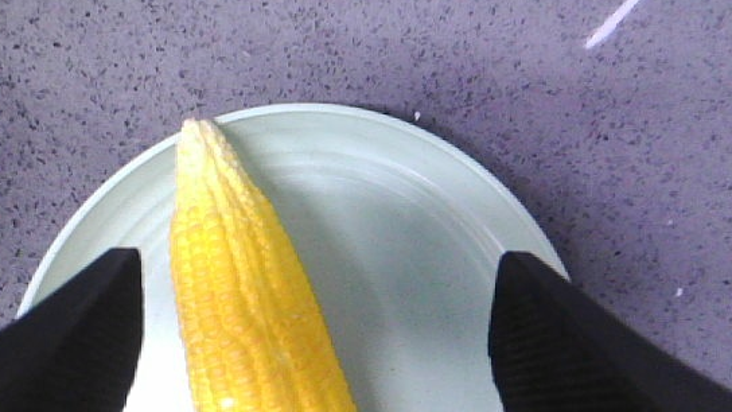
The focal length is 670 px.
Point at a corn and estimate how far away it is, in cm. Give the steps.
Position in the image: (272, 396)
Opposite edges: (180, 320), (311, 291)
Span in pixels = √((311 - 180)² + (320 - 291)²) = 134 px
True span ≈ 4.1 cm
Distance = focal length · true span / span in pixels = 670 · 4.1 / 134 = 20.5 cm
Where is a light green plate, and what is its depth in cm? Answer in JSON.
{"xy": [400, 226], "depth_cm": 24.3}
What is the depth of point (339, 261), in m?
0.24
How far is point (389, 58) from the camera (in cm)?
26.6
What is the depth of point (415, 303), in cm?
24.1
